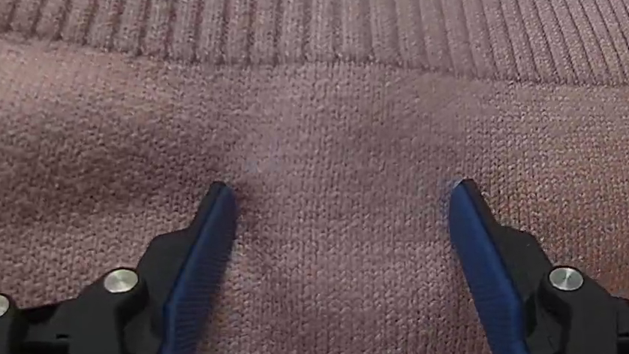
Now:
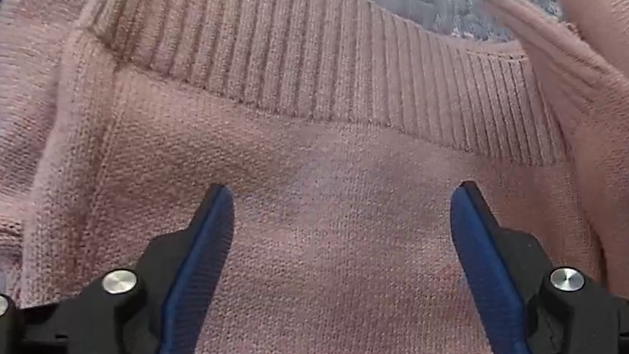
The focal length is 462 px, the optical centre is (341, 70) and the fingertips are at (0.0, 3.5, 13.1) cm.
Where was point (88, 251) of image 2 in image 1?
out of view
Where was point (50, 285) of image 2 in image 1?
out of view
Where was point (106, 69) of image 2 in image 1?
out of view
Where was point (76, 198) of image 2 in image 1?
out of view
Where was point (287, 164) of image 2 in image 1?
[212, 139]
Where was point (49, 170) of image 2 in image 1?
out of view
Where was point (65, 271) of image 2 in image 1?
out of view
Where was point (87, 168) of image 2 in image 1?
out of view
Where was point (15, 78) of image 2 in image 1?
out of view
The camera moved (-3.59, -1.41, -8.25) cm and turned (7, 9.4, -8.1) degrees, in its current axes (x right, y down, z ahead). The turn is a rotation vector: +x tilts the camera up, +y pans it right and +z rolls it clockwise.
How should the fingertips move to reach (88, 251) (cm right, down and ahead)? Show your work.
Match in image 1: out of view, so can't triangulate
Estimated depth ≈ 12.6 cm
Right of the camera ≈ -8.2 cm
Down from the camera ≈ 5.9 cm
Offset = (right, down, depth) - fingertips = (-8.2, 5.9, 12.6) - (0.0, 3.5, 13.1) = (-8.2, 2.4, -0.5) cm
If I closed now, would that point be between the fingertips? no
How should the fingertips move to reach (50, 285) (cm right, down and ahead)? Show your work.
Match in image 1: out of view, so can't triangulate
Estimated depth ≈ 11.3 cm
Right of the camera ≈ -9.2 cm
Down from the camera ≈ 6.8 cm
Offset = (right, down, depth) - fingertips = (-9.2, 6.8, 11.3) - (0.0, 3.5, 13.1) = (-9.2, 3.3, -1.8) cm
If I closed now, would that point be between the fingertips? no
